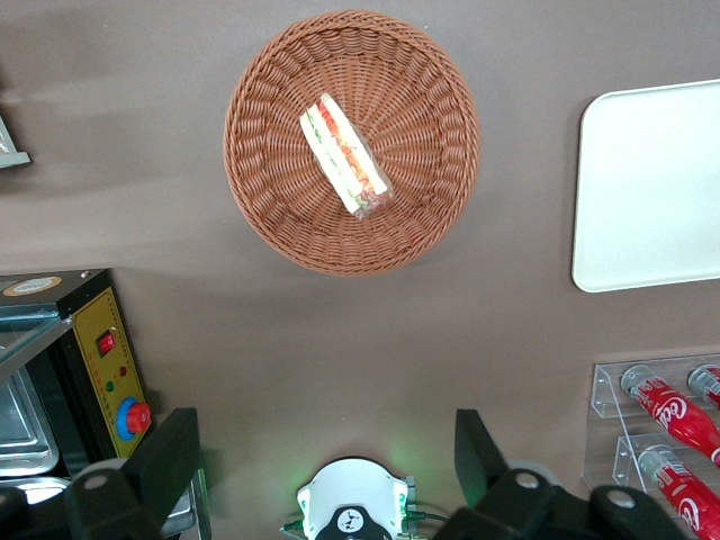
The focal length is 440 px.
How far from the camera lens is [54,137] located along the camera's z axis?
1.768 ft

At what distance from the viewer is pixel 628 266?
61.5cm

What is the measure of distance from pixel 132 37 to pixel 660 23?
2.021ft

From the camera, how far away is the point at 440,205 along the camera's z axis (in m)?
0.541

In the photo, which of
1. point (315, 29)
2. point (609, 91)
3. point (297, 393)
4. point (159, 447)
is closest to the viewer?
point (159, 447)

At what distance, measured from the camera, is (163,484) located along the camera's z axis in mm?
122

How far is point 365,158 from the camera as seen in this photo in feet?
1.490

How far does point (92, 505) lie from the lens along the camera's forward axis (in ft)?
0.315

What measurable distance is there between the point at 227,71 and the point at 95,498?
521 mm

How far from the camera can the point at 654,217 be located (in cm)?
59.0

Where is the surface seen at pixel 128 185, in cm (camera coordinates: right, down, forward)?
(-30.3, -11.8, 56.1)

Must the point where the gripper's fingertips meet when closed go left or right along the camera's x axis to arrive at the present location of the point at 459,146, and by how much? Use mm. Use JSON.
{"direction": "right", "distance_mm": 125}

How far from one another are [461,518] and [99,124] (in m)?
0.613

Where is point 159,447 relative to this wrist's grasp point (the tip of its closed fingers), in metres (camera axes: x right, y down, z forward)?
(-0.045, -0.005, -0.043)

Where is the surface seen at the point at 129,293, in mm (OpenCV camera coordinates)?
(-330, 24, 615)

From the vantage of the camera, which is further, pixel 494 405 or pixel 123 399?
pixel 494 405

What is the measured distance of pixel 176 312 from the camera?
2.057ft

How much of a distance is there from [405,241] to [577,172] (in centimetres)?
24.5

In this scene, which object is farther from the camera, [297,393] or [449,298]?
[297,393]

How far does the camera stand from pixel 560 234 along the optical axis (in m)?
0.599

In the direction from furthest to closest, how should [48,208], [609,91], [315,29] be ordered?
[48,208], [609,91], [315,29]

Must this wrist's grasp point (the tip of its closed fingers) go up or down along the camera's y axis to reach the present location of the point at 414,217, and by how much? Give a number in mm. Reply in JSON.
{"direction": "up", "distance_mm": 127}

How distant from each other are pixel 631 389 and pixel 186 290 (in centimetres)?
68.3

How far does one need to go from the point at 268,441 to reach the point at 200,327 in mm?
226

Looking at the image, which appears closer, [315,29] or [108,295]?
[315,29]

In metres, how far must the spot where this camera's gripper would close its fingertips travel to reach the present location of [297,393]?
0.543

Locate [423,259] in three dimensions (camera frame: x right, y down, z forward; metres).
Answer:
(0.084, -0.023, 0.607)
